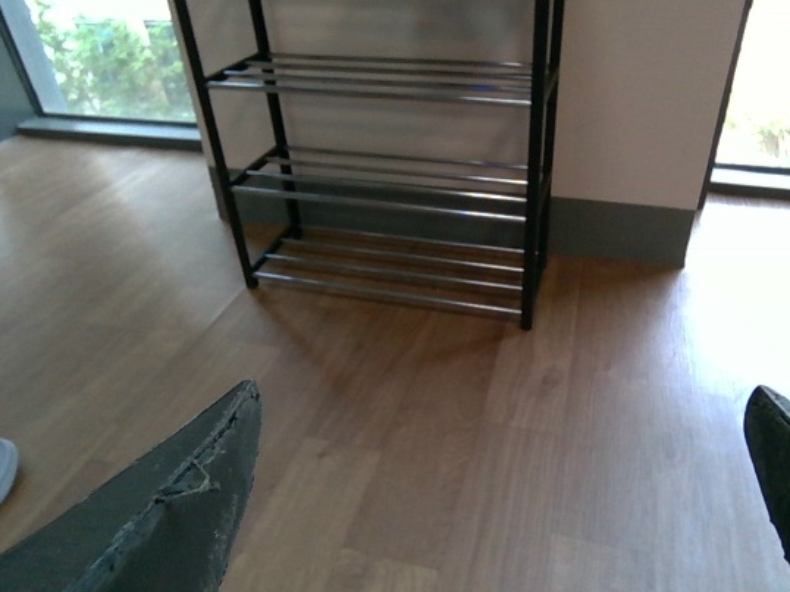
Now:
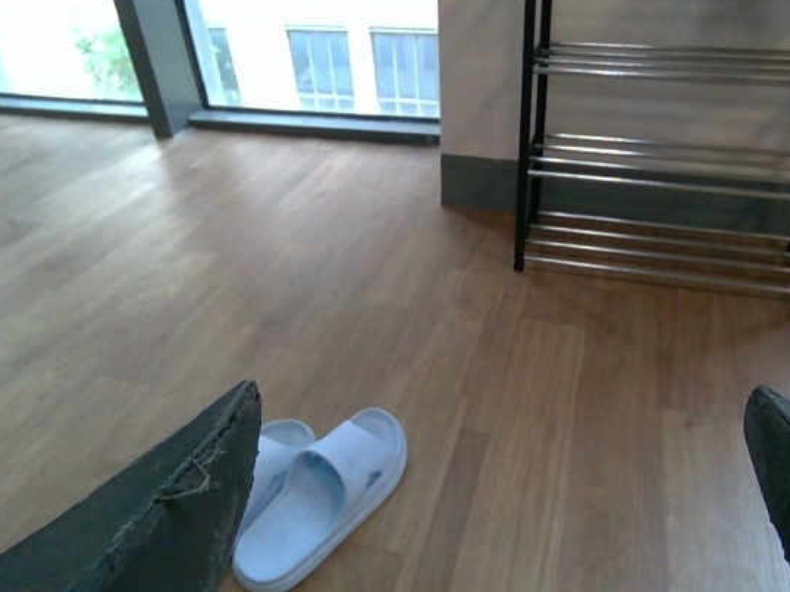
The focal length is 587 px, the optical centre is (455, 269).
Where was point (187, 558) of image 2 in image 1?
on the gripper
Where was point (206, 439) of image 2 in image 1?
on the gripper
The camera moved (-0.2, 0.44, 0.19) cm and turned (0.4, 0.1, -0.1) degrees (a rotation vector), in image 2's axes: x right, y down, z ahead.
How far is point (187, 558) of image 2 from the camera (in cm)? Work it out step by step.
In image 1: it moves with the camera, so can't triangulate
Estimated depth ≈ 7.6 cm
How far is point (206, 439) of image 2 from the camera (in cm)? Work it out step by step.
In image 1: it moves with the camera, so can't triangulate
Estimated depth ≈ 8.0 cm
